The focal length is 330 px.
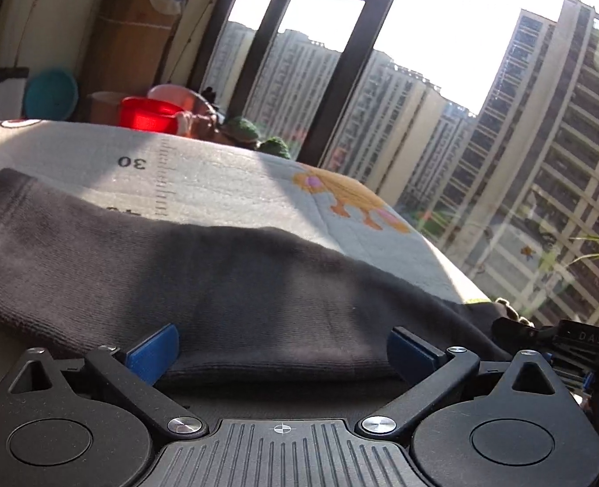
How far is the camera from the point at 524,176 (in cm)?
88.6

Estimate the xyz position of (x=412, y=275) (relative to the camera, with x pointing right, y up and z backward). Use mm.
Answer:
(124, -34, -345)

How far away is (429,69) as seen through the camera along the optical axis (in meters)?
1.053

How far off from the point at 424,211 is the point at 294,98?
84.2 cm

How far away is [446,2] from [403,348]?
1.391 m

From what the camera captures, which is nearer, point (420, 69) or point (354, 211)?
point (354, 211)

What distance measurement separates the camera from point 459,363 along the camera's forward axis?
8.5 centimetres

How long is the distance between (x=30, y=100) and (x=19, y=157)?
1872 millimetres

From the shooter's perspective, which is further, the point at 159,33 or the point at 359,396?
the point at 159,33

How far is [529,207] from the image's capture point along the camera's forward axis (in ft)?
2.909

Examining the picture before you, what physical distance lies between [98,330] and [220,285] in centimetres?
7.8

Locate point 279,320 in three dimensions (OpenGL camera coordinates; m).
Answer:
(-0.011, -0.043, -0.182)

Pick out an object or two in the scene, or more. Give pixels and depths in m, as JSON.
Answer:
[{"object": "printed play mat", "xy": [236, 179], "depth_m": 0.359}, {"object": "cardboard box", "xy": [135, 33], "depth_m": 1.419}, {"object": "red tub", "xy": [146, 115], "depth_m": 1.217}, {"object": "teal basin", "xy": [51, 95], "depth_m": 1.391}, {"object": "dark grey knit garment", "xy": [192, 276], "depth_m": 0.187}]

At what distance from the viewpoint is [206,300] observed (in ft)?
0.579

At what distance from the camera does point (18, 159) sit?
0.221m

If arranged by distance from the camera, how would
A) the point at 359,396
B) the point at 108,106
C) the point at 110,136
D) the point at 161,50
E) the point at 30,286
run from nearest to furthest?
1. the point at 30,286
2. the point at 359,396
3. the point at 110,136
4. the point at 108,106
5. the point at 161,50

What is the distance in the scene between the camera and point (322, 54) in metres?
1.361

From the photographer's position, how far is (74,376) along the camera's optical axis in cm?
7.5
